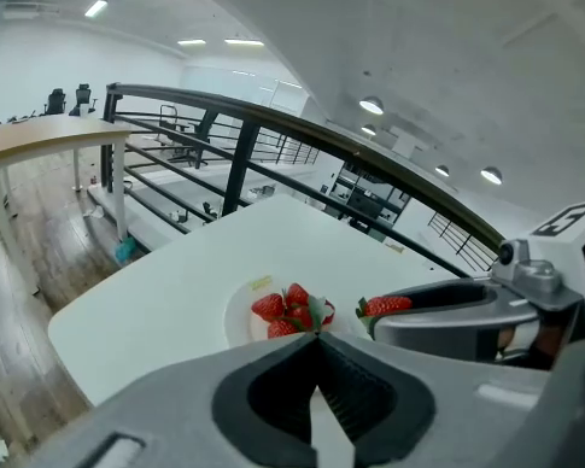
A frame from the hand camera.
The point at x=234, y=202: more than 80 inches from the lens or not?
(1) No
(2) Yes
(1)
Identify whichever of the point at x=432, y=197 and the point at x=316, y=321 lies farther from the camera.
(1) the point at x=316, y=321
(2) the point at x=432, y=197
(2)
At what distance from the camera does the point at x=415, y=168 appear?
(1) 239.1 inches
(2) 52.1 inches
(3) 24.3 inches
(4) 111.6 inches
(1)
